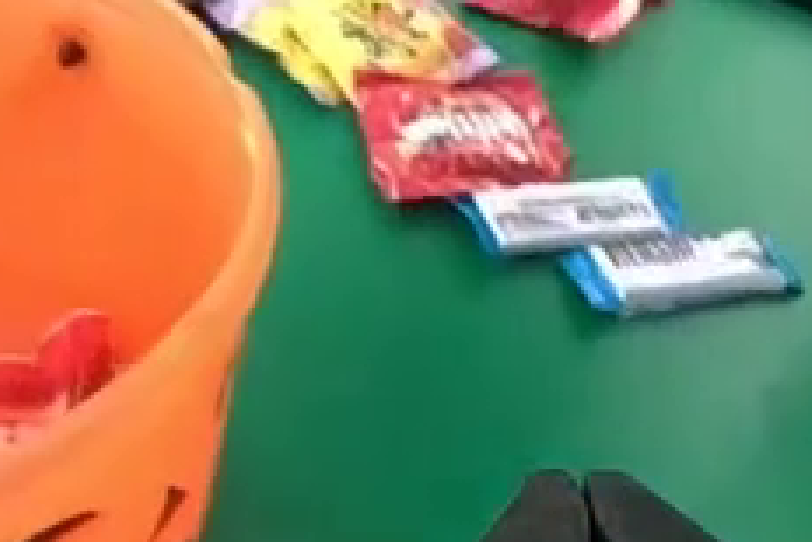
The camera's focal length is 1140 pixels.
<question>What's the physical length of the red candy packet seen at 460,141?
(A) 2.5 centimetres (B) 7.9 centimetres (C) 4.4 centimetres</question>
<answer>B</answer>
